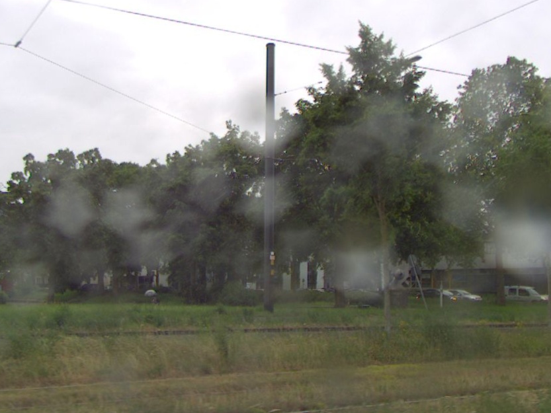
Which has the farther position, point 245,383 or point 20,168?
point 20,168

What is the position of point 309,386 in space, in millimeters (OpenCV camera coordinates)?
(463, 2412, 9056)

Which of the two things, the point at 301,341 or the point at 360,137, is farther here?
the point at 360,137

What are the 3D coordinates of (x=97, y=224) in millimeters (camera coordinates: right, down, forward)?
(-10583, 964, 37711)

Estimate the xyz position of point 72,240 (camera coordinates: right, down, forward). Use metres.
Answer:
(-12.42, 1.92, 38.55)

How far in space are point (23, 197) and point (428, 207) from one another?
2357cm

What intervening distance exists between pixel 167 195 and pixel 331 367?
29.0 m

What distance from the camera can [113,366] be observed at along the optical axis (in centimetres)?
1078

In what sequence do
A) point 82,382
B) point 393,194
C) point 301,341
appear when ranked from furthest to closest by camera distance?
point 393,194
point 301,341
point 82,382

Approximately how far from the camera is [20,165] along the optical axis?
127 ft

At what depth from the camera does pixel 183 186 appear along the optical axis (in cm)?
3840

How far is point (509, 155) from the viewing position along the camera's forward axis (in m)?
19.3

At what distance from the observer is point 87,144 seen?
4025 cm

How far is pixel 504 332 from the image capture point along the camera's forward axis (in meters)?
17.5

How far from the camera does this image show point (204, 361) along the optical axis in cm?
1130

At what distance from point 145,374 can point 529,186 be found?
14.0m

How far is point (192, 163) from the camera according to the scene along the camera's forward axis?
39436 mm

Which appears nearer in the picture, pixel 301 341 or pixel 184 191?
pixel 301 341

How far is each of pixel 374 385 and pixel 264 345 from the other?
3.47 meters

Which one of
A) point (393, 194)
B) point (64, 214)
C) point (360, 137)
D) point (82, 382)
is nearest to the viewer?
point (82, 382)

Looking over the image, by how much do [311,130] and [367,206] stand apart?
240 cm

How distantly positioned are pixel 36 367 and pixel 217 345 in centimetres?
355

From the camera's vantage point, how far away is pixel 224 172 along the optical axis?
126 feet
